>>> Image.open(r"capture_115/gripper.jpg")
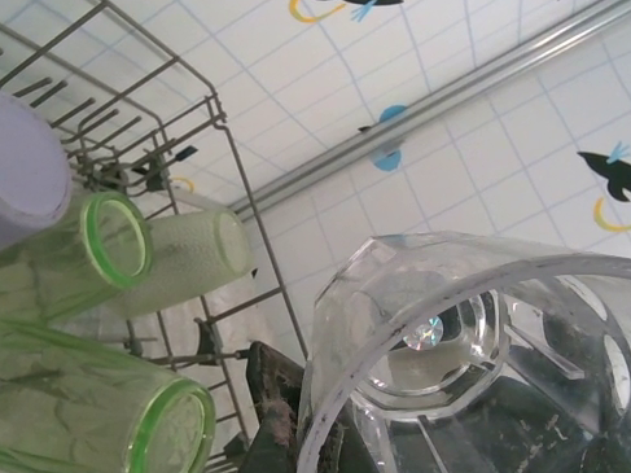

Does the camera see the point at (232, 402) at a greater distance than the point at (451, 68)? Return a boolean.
false
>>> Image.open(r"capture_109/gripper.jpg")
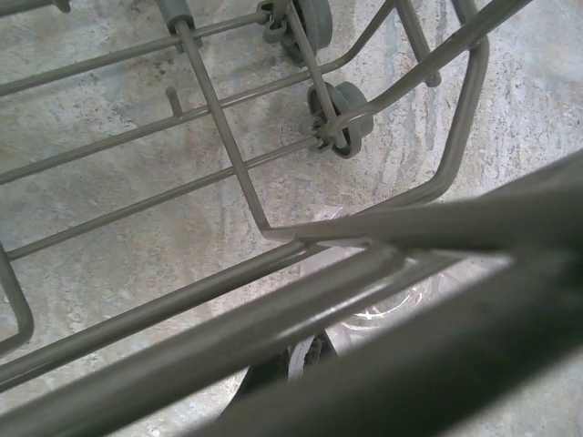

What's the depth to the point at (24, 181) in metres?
0.152 m
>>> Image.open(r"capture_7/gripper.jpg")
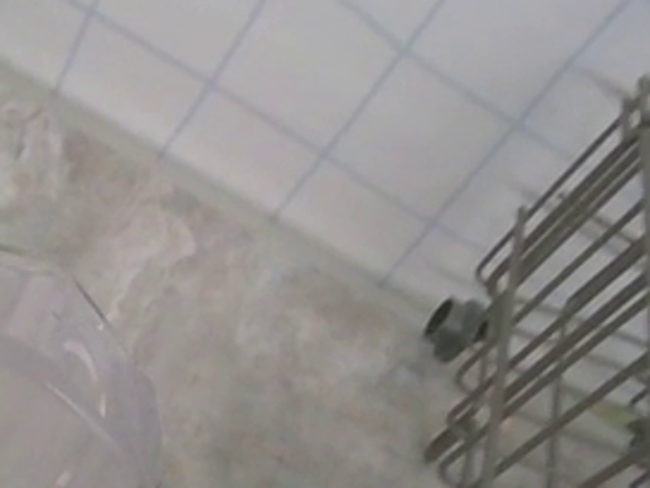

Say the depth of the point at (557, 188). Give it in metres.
0.513 m
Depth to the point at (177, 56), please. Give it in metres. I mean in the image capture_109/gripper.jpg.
0.168 m
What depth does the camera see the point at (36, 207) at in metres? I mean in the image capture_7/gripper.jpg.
0.437 m
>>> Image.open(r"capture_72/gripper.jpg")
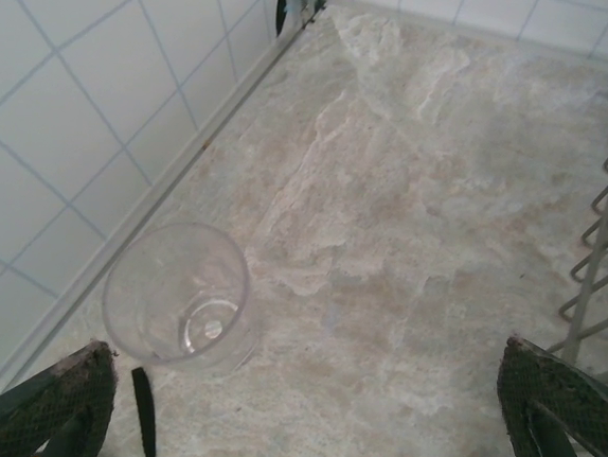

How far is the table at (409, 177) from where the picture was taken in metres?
0.363 m
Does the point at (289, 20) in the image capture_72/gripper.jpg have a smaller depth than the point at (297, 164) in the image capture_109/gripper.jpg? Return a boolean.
false
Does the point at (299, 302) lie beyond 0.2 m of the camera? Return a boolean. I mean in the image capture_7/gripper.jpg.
true
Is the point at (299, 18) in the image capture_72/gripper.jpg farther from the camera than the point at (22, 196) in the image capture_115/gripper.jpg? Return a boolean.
true
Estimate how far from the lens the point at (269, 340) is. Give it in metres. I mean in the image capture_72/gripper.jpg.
0.303 m
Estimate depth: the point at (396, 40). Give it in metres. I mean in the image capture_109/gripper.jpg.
0.192 m
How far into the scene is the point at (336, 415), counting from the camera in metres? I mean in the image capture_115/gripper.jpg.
0.081 m
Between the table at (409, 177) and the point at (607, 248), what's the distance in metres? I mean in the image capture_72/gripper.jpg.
0.158 m
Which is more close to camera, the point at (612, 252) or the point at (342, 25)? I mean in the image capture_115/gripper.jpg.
the point at (342, 25)
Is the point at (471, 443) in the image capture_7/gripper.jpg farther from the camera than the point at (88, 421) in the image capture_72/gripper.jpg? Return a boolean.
true
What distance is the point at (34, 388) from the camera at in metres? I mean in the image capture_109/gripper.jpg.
0.149 m
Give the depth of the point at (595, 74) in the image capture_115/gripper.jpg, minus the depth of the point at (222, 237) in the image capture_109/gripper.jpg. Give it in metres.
0.583 m
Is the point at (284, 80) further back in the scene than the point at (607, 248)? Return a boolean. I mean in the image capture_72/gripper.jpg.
true
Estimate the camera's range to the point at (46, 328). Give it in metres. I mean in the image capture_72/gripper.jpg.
0.364 m
